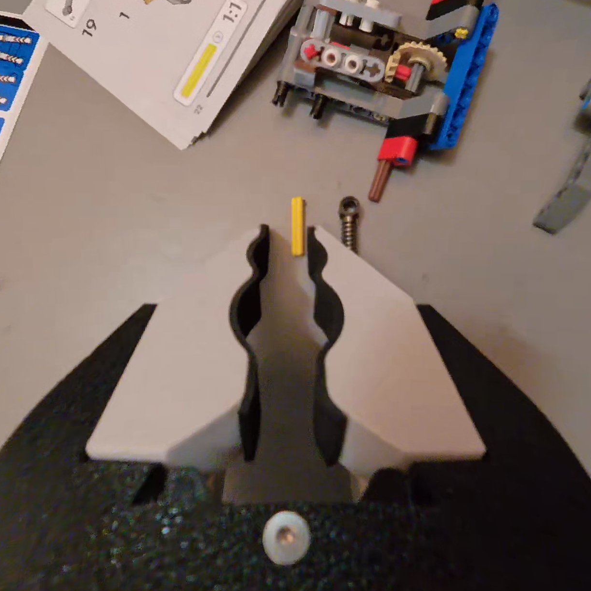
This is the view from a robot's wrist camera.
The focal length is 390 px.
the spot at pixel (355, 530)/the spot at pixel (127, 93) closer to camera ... the spot at pixel (355, 530)
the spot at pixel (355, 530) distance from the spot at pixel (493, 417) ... 3.5 cm
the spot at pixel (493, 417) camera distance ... 7.2 cm
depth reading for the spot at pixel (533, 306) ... 14.8 cm
